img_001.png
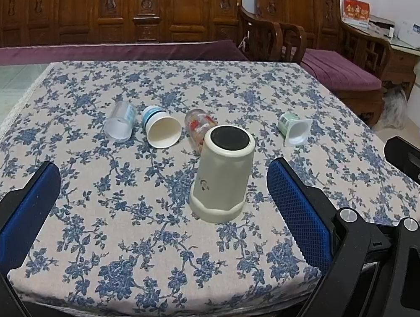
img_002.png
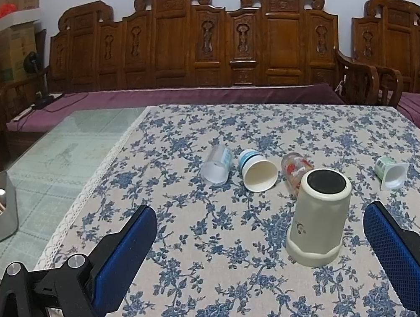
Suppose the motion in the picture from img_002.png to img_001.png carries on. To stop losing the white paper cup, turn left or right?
left
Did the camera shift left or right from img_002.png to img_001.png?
right
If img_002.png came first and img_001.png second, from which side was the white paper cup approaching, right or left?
right
